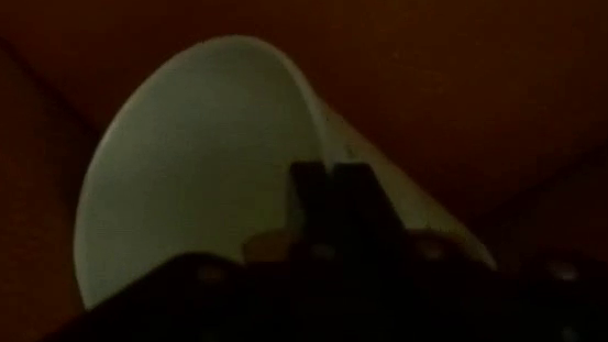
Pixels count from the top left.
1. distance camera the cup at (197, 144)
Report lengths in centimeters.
21.7
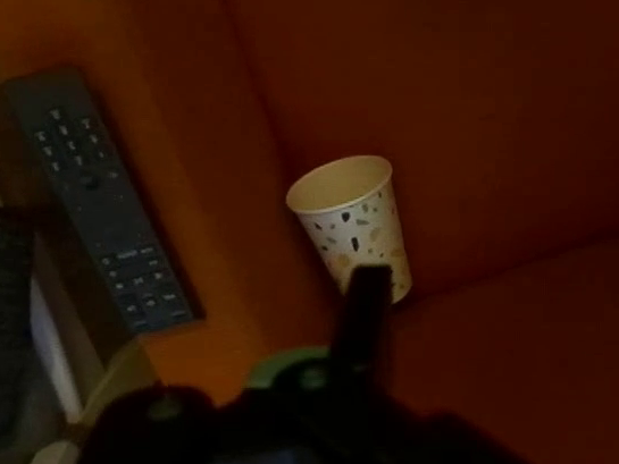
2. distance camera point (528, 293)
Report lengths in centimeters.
70.2
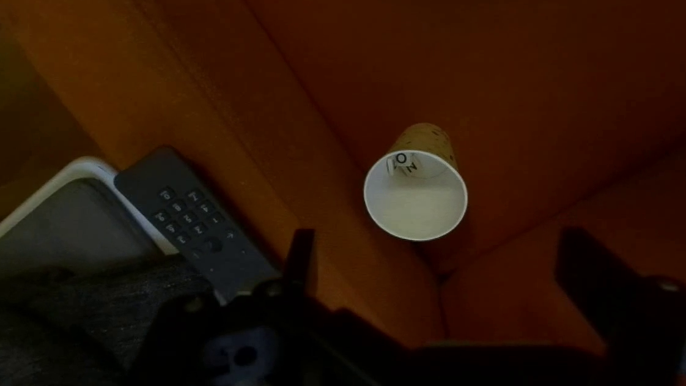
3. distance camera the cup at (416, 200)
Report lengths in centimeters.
43.9
